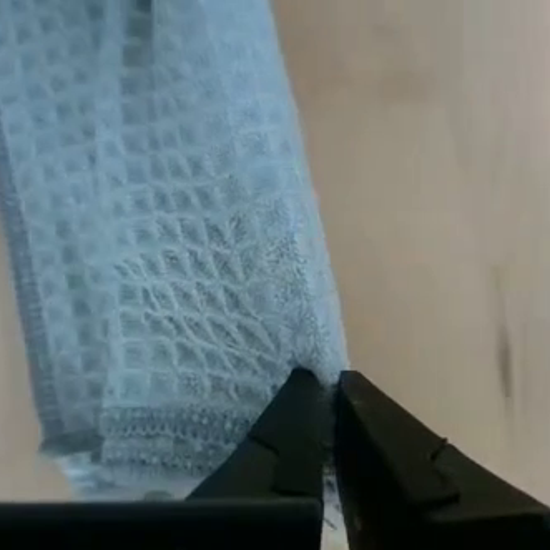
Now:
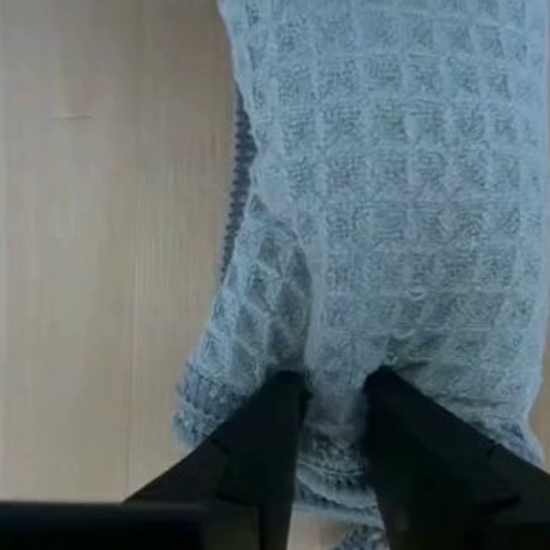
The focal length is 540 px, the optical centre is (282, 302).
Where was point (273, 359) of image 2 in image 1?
moved
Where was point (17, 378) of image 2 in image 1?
out of view
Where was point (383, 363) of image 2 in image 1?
moved
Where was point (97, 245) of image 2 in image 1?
out of view
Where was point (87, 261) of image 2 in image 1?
out of view
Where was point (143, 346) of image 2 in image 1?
out of view
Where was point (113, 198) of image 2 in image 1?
out of view
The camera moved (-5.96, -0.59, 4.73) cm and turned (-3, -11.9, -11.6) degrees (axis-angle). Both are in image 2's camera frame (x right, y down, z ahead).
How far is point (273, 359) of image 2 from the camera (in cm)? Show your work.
In image 1: it moved, so can't triangulate
Depth by eye ≈ 9.8 cm
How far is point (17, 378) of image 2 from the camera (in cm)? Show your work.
In image 1: out of view, so can't triangulate
Depth by eye ≈ 12.0 cm
